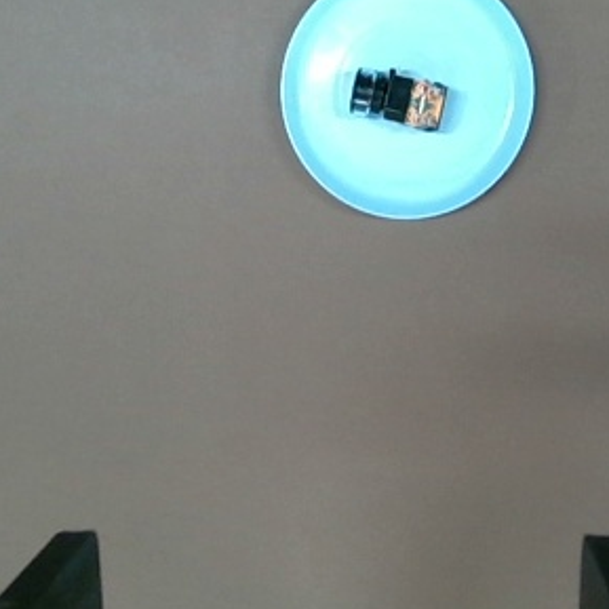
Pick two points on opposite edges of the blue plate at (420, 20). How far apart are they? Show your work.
Physical size ≈ 18.4 cm
Edges: (283, 90), (534, 90)
Size in pixels = 534 − 283 = 251 px
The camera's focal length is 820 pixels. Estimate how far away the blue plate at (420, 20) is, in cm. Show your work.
Distance = focal length × physical size / size in pixels = 820 × 18.4 / 251 = 60.1 cm
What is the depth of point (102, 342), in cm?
66.1
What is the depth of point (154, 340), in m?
0.659
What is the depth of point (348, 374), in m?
0.657
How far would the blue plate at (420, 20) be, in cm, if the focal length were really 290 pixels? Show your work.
Distance = focal length × physical size / size in pixels = 290 × 18.4 / 251 = 21.3 cm
